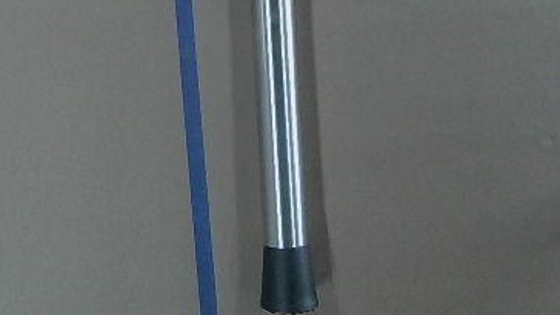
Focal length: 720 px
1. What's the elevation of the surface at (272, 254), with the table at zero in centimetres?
2.0
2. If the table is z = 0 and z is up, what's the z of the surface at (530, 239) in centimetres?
0.0
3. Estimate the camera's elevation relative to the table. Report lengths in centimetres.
41.4
